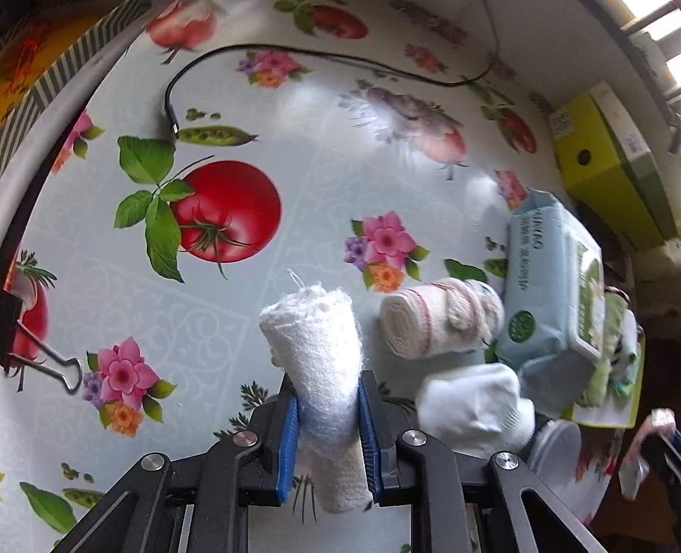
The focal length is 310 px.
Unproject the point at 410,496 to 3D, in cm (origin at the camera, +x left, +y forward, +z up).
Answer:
(-1.9, 6.2, -5.6)

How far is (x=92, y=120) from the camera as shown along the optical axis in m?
0.139

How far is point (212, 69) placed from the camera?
0.185m

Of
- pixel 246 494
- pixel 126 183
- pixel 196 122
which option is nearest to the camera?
pixel 246 494

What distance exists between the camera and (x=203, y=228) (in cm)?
16.5

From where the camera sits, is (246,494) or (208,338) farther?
(208,338)

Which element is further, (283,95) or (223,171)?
(283,95)

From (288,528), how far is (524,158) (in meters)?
0.417

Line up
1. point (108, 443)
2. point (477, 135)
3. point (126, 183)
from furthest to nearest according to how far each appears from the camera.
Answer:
1. point (477, 135)
2. point (126, 183)
3. point (108, 443)

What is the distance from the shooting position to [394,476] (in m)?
0.065

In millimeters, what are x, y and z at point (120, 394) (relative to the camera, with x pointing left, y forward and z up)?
(124, 130, -64)

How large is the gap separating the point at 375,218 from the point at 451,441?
0.495ft

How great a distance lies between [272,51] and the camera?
0.207 metres

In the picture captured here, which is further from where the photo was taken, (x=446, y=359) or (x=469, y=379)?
(x=446, y=359)

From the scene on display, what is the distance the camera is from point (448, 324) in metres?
0.157

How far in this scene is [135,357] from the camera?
138 mm

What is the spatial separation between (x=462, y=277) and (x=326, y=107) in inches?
6.49

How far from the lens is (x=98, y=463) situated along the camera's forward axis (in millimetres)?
114

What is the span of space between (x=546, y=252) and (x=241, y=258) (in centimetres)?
21.6

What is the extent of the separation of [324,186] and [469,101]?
0.735 feet

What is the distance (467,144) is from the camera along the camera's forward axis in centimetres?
25.6

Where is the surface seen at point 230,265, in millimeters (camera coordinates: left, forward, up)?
(62, 166, 7)

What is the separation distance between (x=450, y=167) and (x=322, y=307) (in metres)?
0.199
